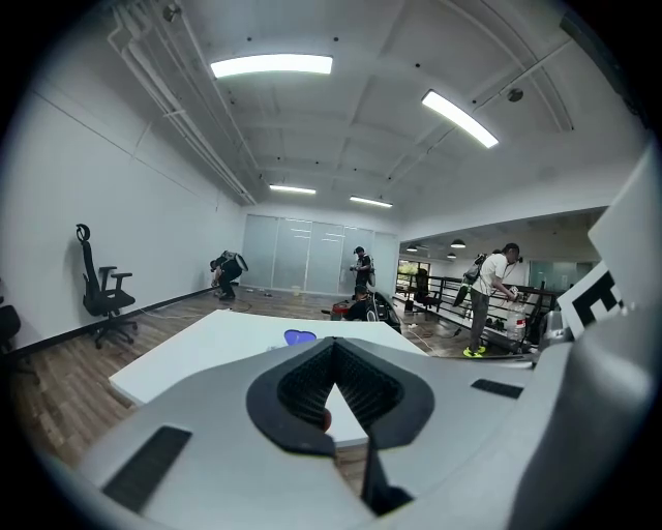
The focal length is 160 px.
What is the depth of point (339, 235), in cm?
495.3
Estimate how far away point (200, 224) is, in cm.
271.8
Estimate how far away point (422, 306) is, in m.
3.68
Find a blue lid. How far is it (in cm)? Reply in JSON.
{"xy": [299, 336], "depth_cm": 47.6}
